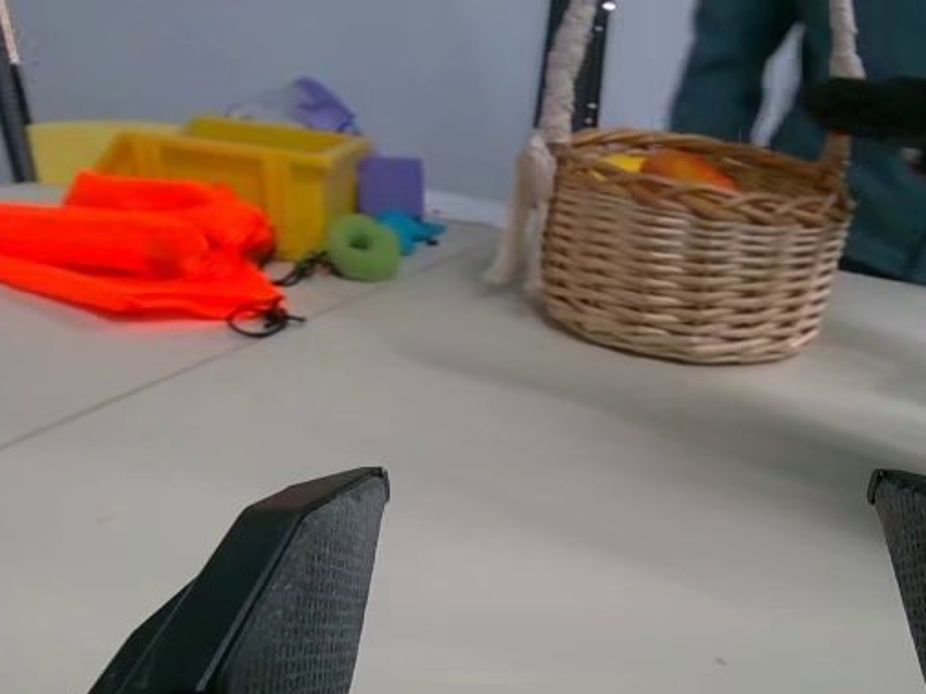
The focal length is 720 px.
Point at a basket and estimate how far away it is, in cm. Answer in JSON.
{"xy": [694, 255], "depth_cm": 40.4}
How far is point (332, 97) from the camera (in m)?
0.68
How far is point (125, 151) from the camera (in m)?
0.47
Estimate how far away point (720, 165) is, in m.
0.54
